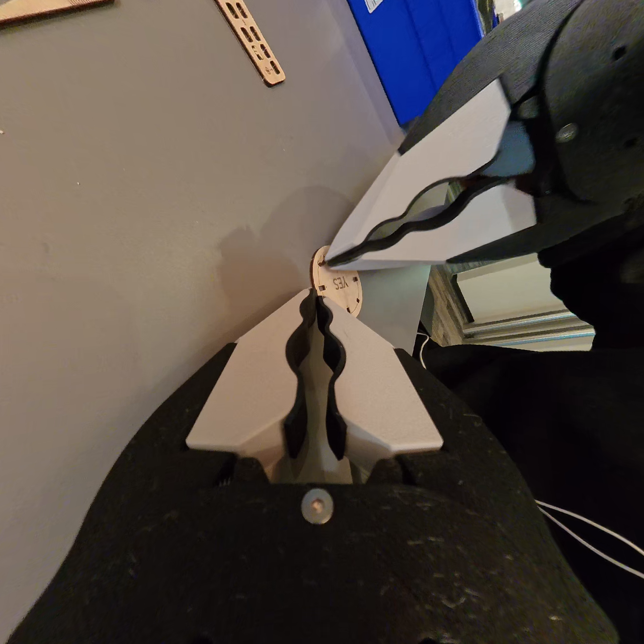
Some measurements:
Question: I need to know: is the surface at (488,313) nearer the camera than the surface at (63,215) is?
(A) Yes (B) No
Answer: (B)

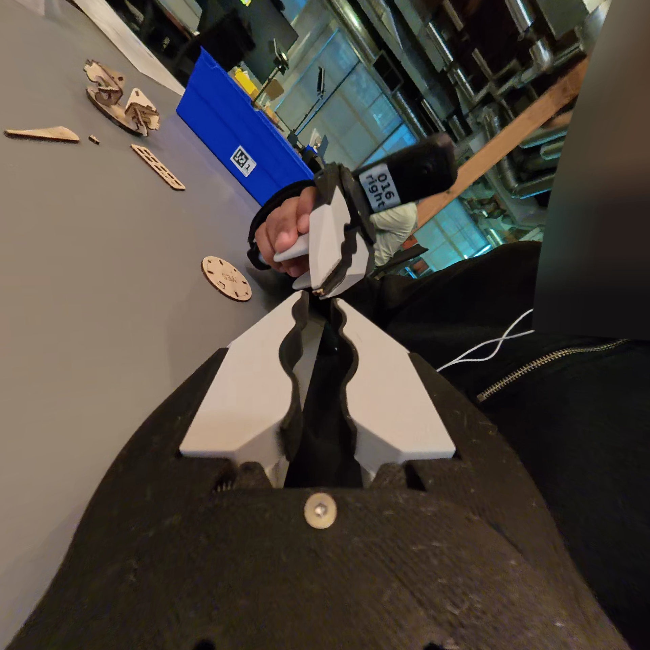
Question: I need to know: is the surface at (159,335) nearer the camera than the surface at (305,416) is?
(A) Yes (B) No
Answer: (A)

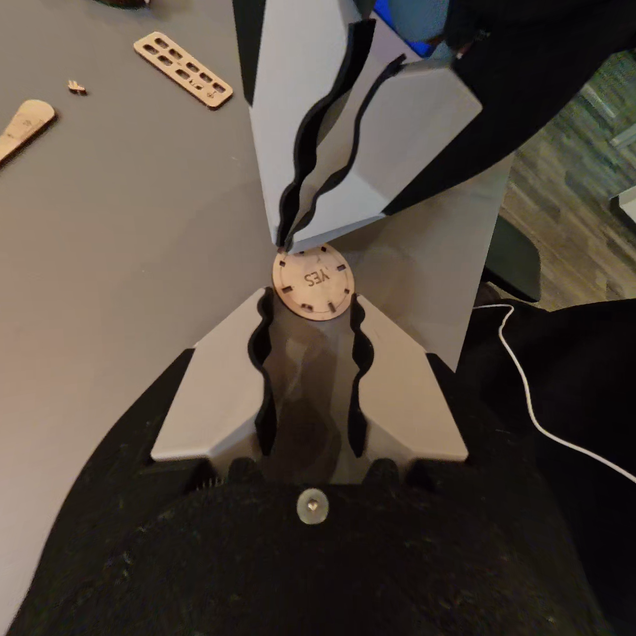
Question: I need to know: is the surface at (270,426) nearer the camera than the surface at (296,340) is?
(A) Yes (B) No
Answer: (A)

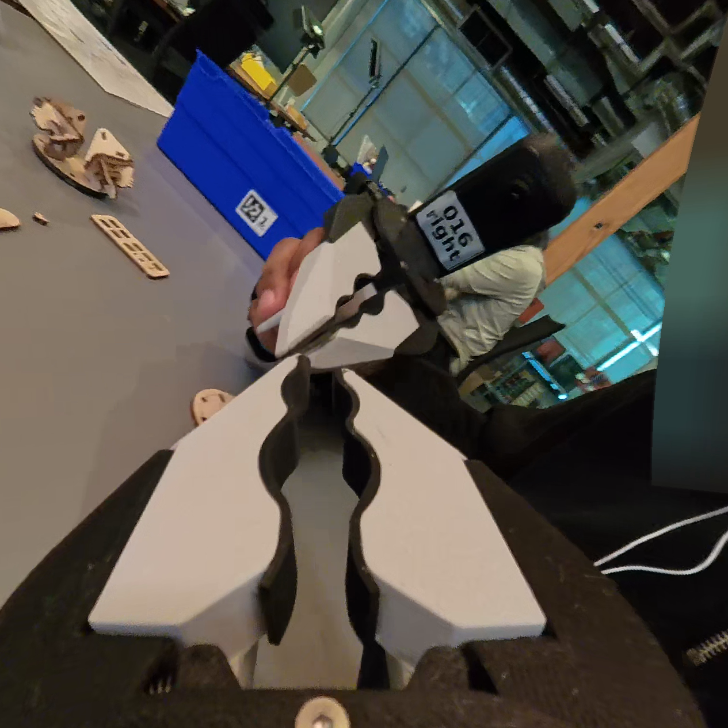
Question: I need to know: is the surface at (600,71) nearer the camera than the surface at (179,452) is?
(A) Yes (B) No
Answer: (B)

